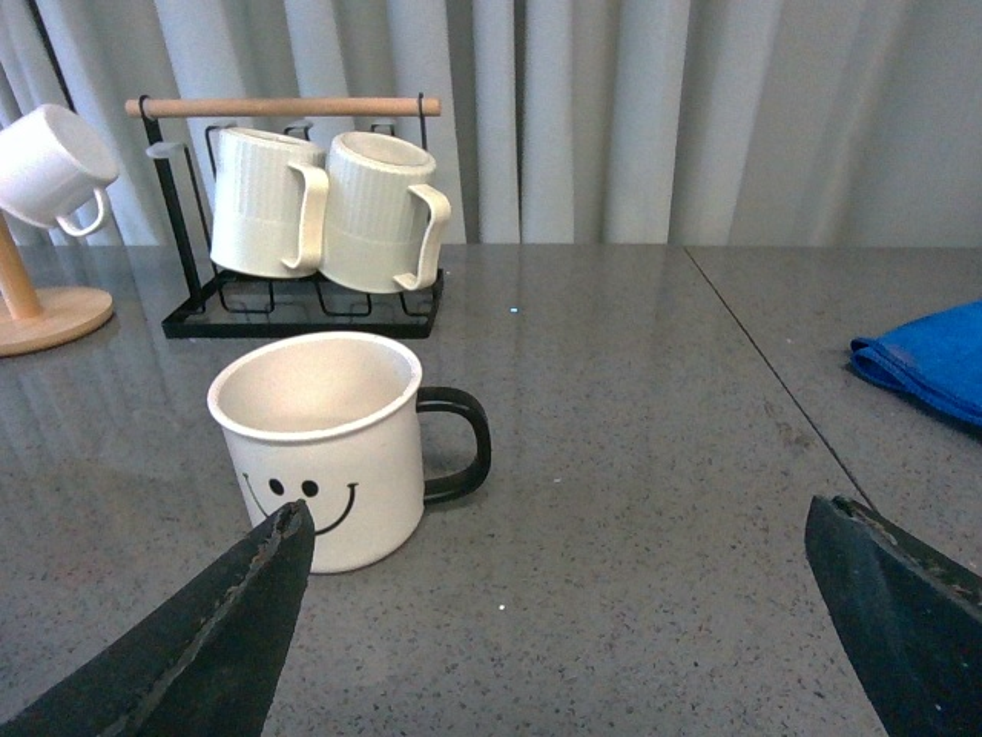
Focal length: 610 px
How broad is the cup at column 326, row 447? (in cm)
It measures about 11.3 centimeters.
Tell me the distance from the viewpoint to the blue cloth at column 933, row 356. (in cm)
42.2 centimeters or so.
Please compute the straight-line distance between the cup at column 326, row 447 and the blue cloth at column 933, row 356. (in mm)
Roughly 416 millimeters.
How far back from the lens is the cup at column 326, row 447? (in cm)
Around 24.8 centimeters.
